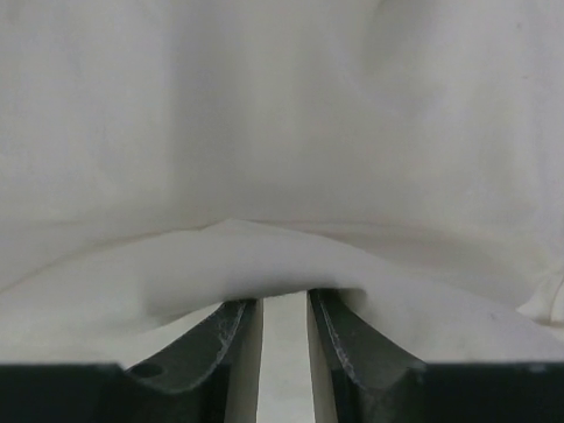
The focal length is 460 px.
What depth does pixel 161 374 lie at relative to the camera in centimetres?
7.1

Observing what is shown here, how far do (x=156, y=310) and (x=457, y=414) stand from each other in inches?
5.25

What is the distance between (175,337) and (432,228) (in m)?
0.110

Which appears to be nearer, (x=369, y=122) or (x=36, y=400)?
(x=36, y=400)

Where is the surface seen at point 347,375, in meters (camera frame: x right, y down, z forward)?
(0.010, 0.025, 0.068)

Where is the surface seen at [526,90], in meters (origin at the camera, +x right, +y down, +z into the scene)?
(0.095, -0.047, 0.175)

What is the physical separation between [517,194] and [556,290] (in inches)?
2.95

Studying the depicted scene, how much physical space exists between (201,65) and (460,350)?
17.3cm

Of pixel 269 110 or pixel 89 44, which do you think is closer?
pixel 89 44

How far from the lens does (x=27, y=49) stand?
121 millimetres

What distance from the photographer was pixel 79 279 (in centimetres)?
14.4

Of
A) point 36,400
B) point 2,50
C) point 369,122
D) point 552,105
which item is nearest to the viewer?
point 36,400

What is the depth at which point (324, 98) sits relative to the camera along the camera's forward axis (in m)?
0.154

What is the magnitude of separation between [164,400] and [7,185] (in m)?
0.109

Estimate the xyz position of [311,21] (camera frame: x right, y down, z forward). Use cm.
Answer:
(0.9, -6.0, 14.4)

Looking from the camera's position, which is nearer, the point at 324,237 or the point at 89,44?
the point at 89,44

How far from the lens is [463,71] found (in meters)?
0.166

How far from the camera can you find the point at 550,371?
33 millimetres

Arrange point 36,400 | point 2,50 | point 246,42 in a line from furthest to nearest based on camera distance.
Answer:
point 246,42
point 2,50
point 36,400

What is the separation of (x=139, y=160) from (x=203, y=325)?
0.211 ft

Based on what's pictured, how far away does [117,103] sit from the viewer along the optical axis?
13.3cm

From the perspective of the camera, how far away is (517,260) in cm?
20.6

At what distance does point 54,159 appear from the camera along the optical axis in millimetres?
131
